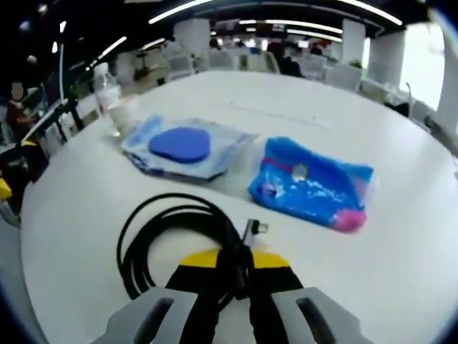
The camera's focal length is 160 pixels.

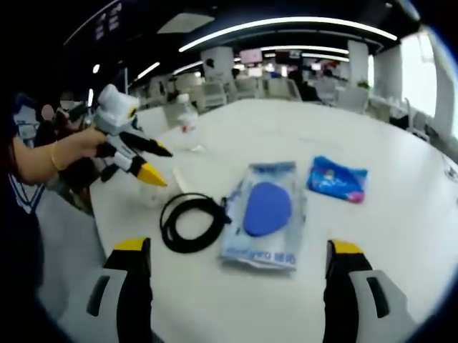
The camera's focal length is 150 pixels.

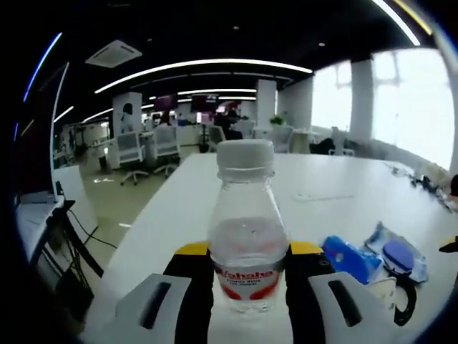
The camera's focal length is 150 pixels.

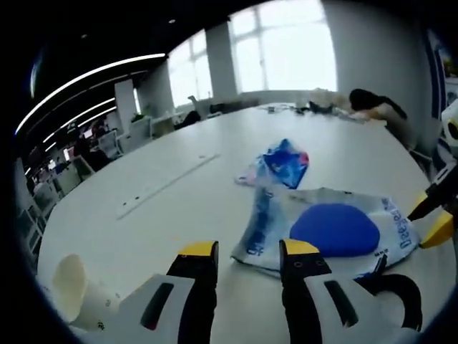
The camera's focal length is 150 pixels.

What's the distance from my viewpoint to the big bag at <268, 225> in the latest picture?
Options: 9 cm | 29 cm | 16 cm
16 cm
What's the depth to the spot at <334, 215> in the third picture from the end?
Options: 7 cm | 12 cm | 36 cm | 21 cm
21 cm
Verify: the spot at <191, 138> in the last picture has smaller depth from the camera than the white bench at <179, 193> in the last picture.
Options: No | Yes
No
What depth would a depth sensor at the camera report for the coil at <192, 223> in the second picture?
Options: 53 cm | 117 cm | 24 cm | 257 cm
24 cm
